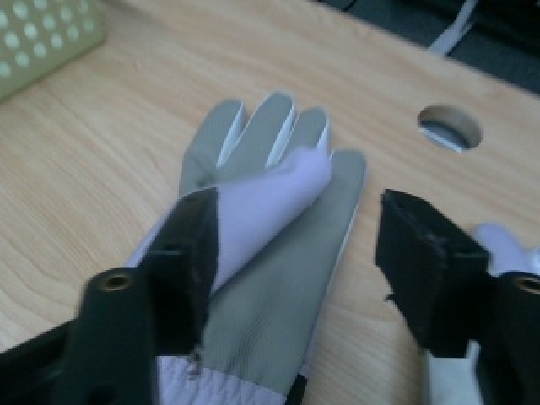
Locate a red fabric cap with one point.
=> I can't answer that: there isn't a red fabric cap in the photo.
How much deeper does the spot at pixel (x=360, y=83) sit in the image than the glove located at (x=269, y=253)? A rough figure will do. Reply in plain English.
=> 12 centimetres behind.
